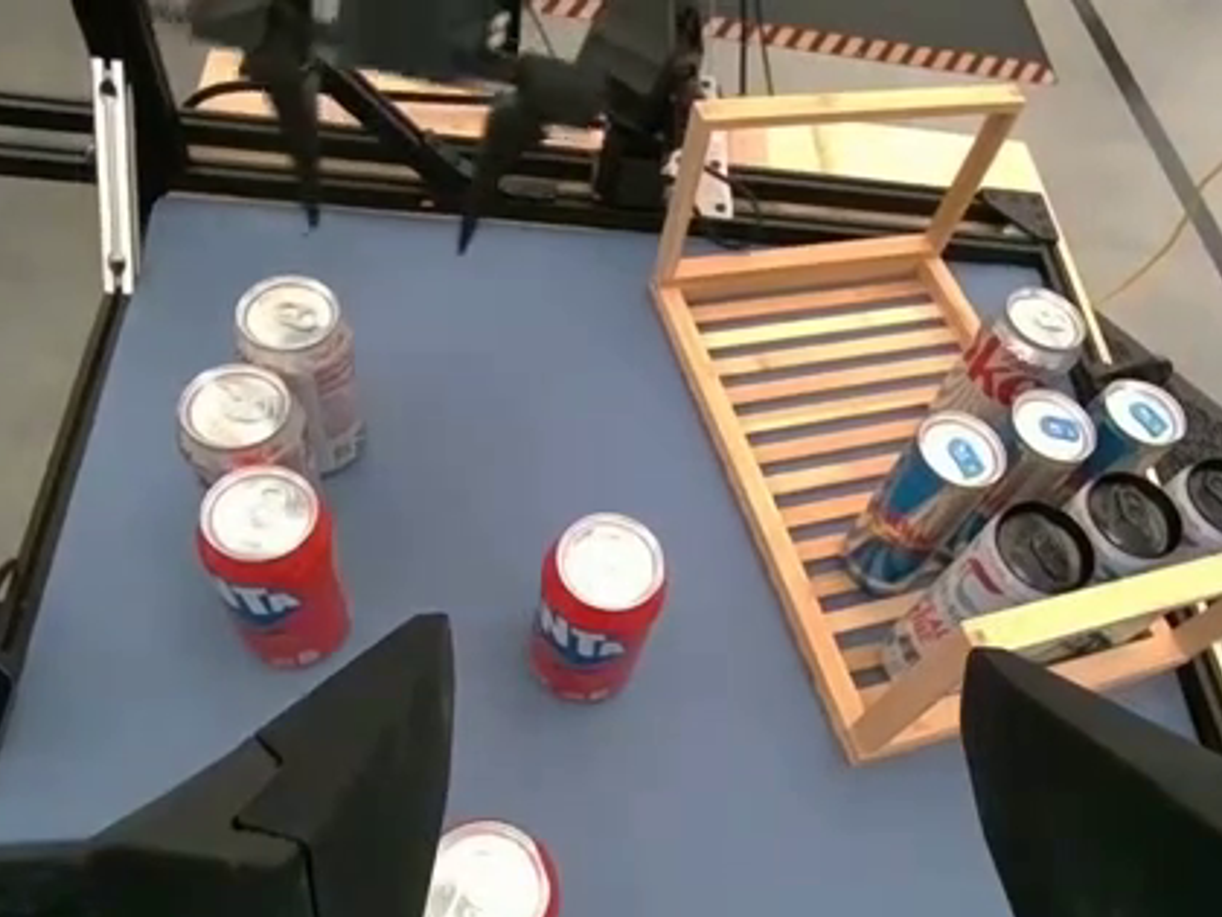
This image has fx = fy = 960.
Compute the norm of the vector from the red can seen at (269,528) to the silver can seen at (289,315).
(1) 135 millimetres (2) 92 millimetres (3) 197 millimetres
(1)
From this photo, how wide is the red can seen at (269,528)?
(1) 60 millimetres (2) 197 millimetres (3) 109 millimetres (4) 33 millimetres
(1)
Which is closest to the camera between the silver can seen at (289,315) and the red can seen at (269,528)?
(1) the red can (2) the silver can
(1)
